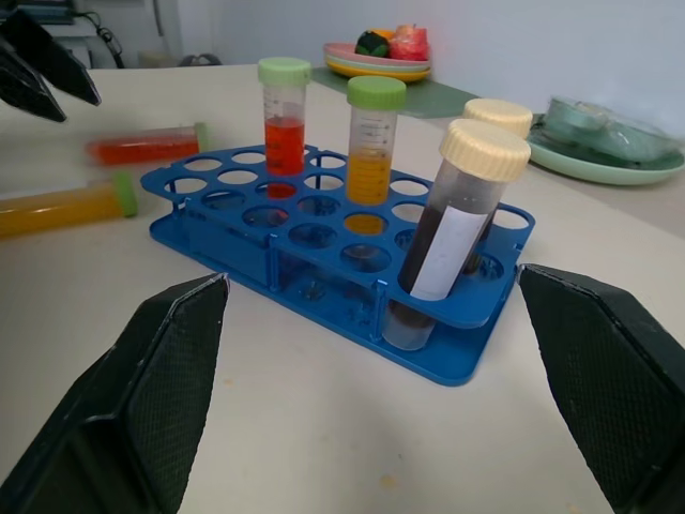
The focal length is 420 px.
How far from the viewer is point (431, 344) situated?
0.235 metres

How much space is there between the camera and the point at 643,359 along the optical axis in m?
0.063

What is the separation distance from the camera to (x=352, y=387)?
0.212 m

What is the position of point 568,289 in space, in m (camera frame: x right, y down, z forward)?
(0.045, 0.006, 0.082)

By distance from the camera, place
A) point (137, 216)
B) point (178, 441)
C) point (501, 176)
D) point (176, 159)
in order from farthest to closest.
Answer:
1. point (176, 159)
2. point (137, 216)
3. point (501, 176)
4. point (178, 441)

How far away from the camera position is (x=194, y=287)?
0.280 ft

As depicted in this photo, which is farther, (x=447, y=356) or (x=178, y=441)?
(x=447, y=356)

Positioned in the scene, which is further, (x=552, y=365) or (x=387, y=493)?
(x=387, y=493)

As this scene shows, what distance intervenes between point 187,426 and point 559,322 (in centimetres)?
7.4

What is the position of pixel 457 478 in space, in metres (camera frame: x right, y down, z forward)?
(0.051, 0.091, 0.176)

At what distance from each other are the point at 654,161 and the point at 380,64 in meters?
0.441

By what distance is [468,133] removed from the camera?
16.3 cm

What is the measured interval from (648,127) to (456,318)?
456mm

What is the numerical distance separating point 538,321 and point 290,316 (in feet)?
0.571

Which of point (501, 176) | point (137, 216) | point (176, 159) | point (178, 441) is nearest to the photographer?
point (178, 441)

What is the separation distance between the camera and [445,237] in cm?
18.4

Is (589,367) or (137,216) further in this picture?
(137,216)

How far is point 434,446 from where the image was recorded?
187 millimetres

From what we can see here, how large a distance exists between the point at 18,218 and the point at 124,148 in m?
0.130

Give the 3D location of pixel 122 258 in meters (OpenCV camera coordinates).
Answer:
(-0.144, 0.000, 0.285)

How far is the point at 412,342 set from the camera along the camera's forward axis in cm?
22.1

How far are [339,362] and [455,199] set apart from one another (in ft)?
0.343

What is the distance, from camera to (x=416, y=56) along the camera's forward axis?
29.77 inches
